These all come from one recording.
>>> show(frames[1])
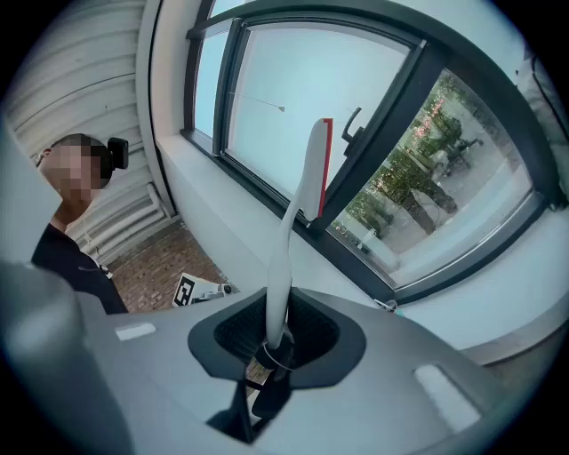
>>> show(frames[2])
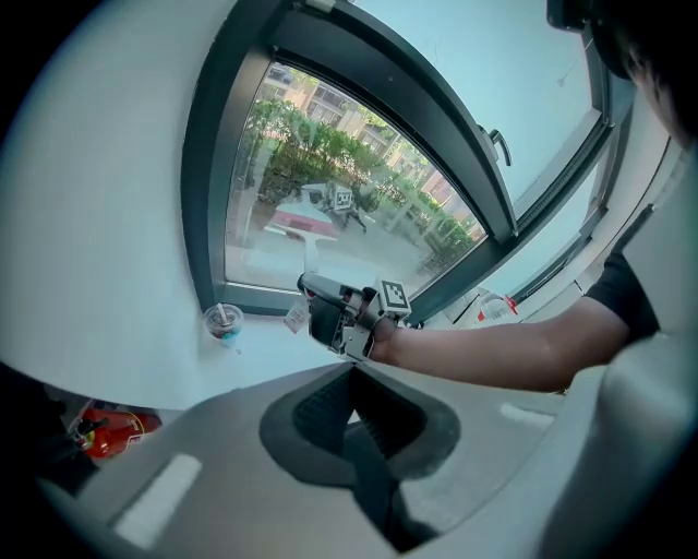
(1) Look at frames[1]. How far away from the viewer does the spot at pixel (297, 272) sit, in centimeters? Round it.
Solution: 57
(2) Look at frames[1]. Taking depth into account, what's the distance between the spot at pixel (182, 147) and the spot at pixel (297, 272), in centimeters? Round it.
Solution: 135
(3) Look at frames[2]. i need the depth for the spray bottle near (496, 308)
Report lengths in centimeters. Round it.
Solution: 110
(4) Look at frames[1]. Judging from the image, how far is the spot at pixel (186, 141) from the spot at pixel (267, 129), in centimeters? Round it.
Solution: 94
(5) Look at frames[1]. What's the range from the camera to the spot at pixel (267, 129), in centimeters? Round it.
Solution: 63
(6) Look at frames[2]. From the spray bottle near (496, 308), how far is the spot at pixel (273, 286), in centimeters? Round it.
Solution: 161
